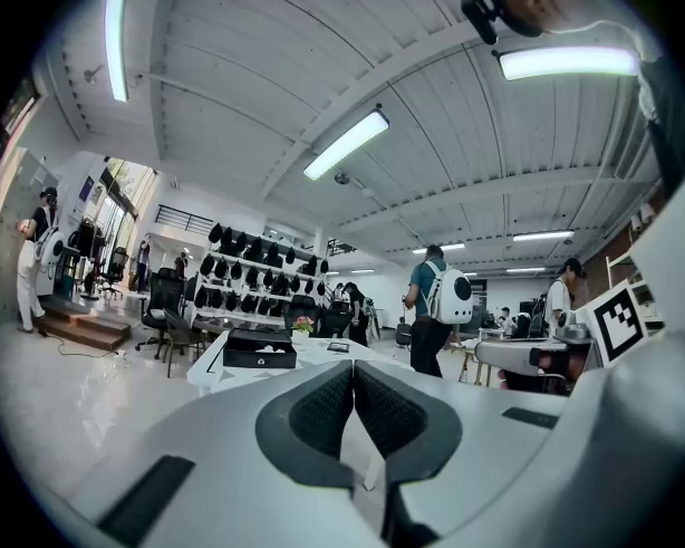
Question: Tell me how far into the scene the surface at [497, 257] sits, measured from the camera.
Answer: approx. 149.9 inches

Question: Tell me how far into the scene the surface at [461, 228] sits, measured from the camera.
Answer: approx. 118.4 inches

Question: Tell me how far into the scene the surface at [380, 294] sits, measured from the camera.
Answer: approx. 202.4 inches

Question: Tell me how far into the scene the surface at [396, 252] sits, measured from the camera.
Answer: approx. 183.2 inches

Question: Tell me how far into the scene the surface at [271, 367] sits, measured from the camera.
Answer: approx. 18.9 inches

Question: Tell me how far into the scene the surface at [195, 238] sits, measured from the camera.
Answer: approx. 236.9 inches

